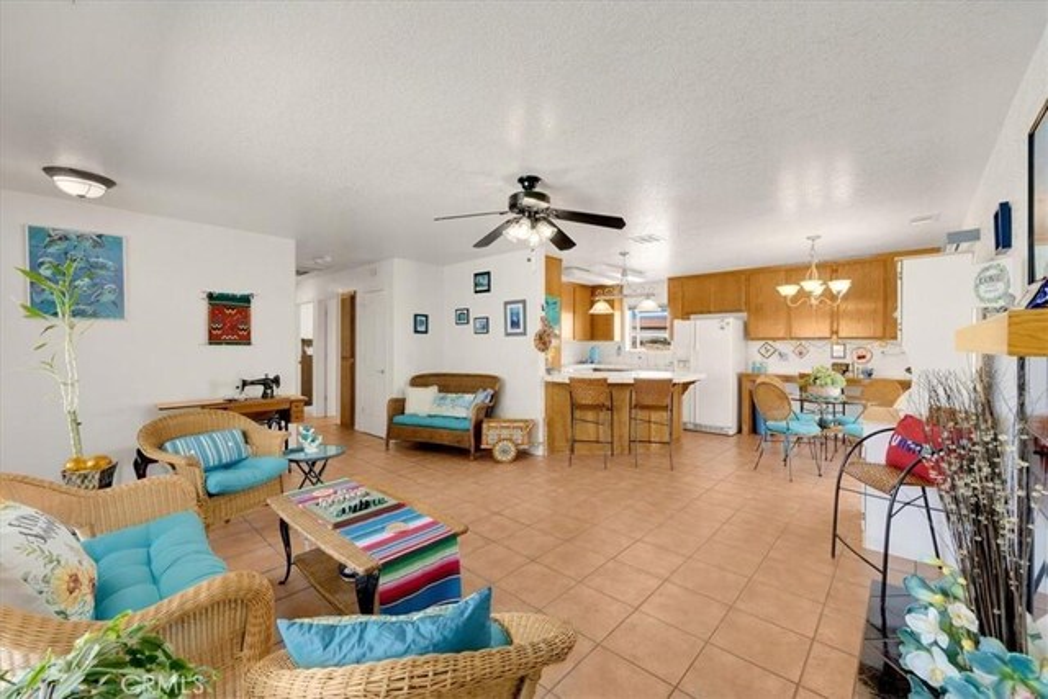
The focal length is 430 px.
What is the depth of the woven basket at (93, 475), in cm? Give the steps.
Opposite edges: (61, 479), (117, 470)
Actual span ≈ 35.7 cm
Span in pixels = √((117 − 61)² + (479 − 470)²) = 57 px
Distance = focal length × actual span ÷ span in pixels = 430 × 35.7 ÷ 57 = 269.3 cm
